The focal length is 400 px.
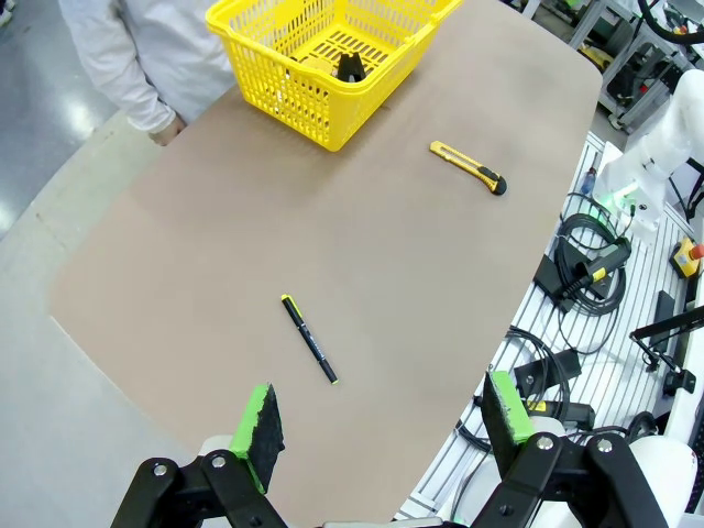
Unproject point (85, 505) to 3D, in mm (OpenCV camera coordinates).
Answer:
(-1073, 864, 1117)

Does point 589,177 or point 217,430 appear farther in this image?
point 589,177

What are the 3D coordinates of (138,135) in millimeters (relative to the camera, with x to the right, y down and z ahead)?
(-1064, -716, 1617)

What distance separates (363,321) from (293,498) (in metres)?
0.256

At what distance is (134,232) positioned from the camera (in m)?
0.521

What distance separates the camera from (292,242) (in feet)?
1.813

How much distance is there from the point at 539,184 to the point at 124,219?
69.8cm

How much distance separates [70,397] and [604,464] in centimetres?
170.9

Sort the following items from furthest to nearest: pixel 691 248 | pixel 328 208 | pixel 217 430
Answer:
pixel 691 248 > pixel 328 208 > pixel 217 430

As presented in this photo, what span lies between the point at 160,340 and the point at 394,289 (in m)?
0.332

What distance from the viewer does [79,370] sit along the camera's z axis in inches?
50.05

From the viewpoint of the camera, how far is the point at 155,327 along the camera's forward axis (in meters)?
0.491

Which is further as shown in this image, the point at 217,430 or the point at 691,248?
the point at 691,248

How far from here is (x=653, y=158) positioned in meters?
0.688

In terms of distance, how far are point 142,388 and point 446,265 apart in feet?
1.524

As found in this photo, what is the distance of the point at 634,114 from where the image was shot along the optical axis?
190.4 cm

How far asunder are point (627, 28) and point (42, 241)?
395.1cm

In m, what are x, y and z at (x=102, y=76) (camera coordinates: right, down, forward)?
(-0.476, -0.387, 0.557)

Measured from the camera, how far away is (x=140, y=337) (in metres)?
0.483

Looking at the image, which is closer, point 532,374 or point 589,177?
point 532,374

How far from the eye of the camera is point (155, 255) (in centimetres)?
51.7

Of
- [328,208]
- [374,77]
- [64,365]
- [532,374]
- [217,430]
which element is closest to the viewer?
[374,77]

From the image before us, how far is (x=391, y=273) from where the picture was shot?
0.561m
